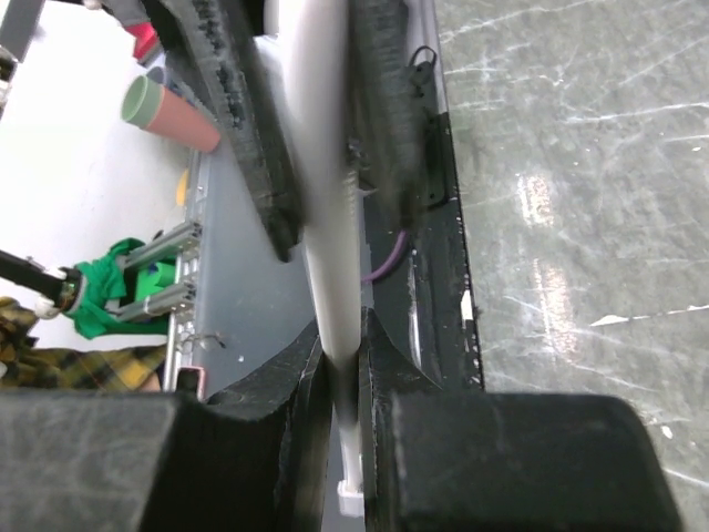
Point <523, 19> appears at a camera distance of 18.9 inches.
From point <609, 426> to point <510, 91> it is 19.6 inches.
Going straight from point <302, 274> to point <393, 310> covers 6.5 inches.
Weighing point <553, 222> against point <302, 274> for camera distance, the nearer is point <553, 222>.
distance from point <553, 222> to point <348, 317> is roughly 14.2 inches
